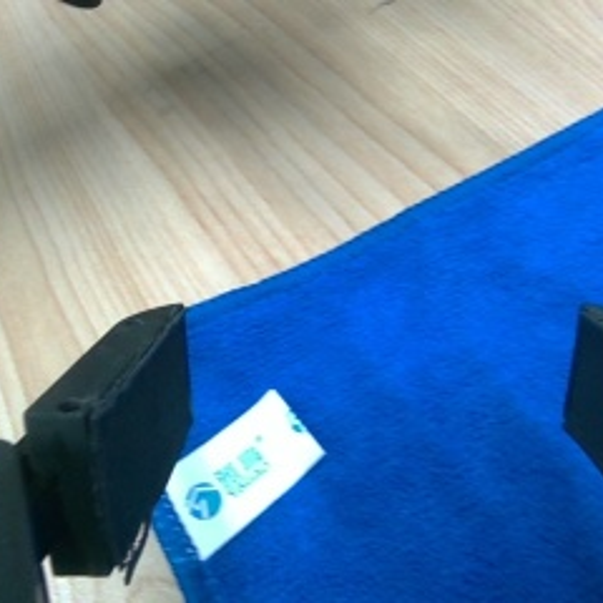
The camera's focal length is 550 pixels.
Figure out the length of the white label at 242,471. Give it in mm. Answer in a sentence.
The estimated length of the white label at 242,471 is 34 millimetres.
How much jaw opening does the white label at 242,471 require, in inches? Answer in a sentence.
A grasp on the white label at 242,471 requires a jaw opening of about 0.8 inches.
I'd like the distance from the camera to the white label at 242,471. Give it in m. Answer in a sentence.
The distance between the lens and the white label at 242,471 is 0.131 metres.
